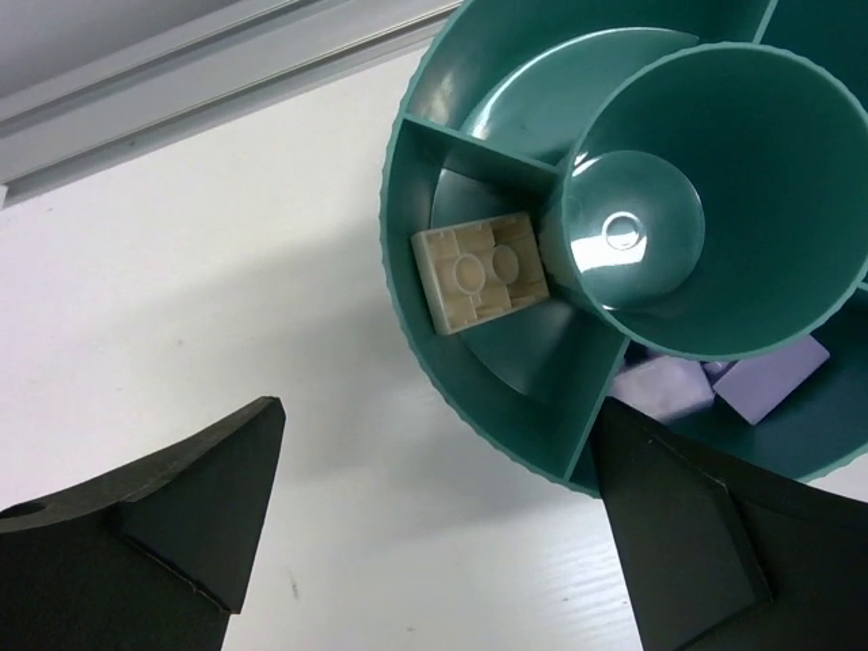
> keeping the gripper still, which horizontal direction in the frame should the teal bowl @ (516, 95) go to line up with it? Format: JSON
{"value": "left"}
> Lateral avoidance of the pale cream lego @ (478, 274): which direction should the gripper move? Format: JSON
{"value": "left"}
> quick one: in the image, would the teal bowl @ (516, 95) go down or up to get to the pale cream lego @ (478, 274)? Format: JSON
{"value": "down"}
